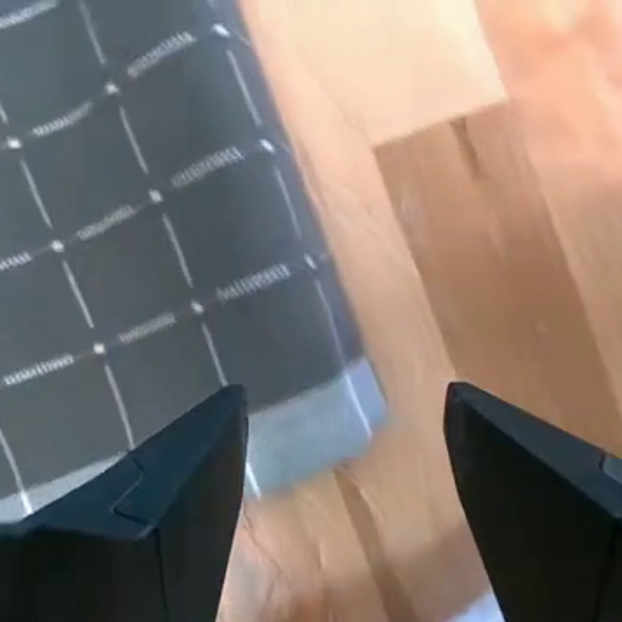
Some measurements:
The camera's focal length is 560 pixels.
Lining the jaws up with the grey checked cloth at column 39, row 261 requires a translation of 3.3 inches left and 0.6 inches up.
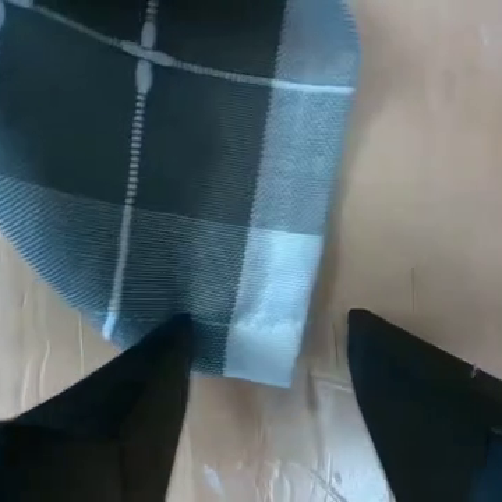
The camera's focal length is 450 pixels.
Lining the jaws up with the grey checked cloth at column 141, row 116 requires a translation of 1.2 inches left and 2.0 inches up.
